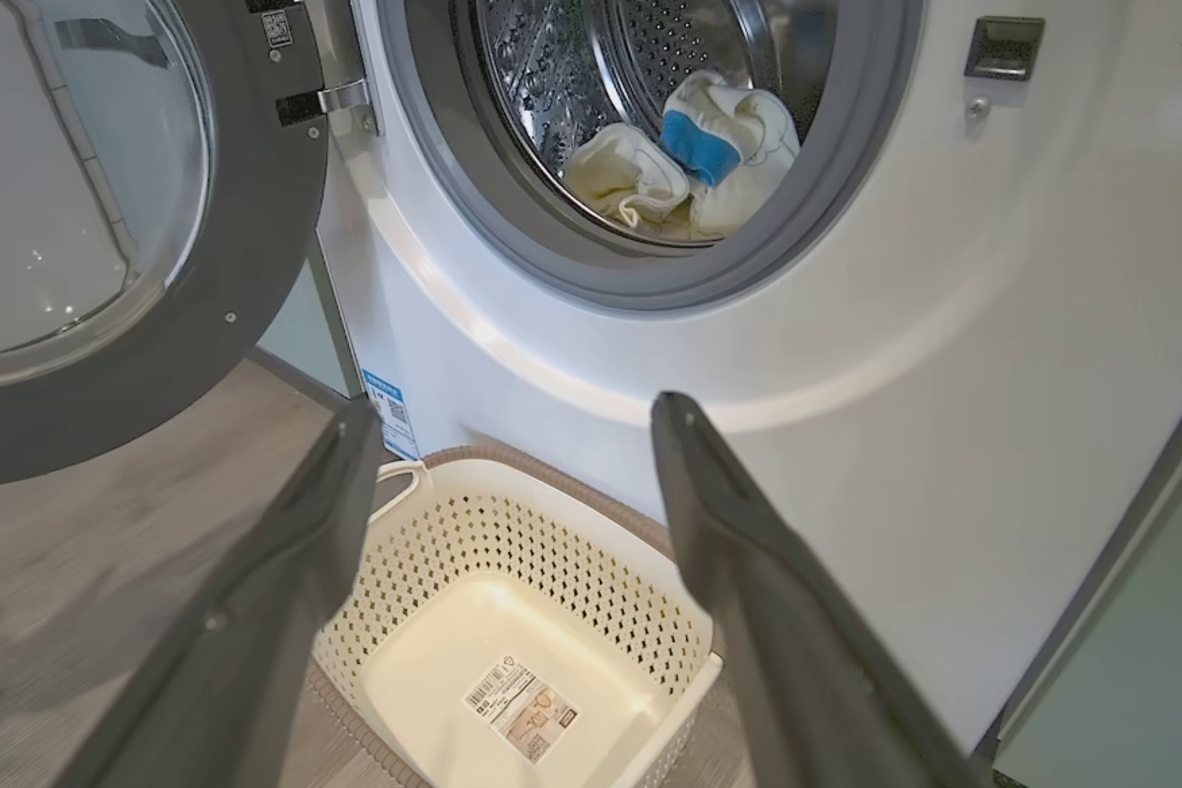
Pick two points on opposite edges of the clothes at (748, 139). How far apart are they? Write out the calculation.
Physical size ≈ 9.3 cm
Edge pixels: (683, 163), (795, 123)
Size in pixels = √((795 − 683)² + (163 − 123)²) = 119 px
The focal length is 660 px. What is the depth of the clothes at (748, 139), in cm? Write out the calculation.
Depth = focal length × physical size ÷ size in pixels = 660 × 9.3 ÷ 119 = 51.6 cm
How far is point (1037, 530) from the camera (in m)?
0.29
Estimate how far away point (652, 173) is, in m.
0.51
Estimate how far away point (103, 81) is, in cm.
38.9
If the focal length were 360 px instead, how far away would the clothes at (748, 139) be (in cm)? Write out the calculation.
Depth = focal length × physical size ÷ size in pixels = 360 × 9.3 ÷ 119 = 28.1 cm
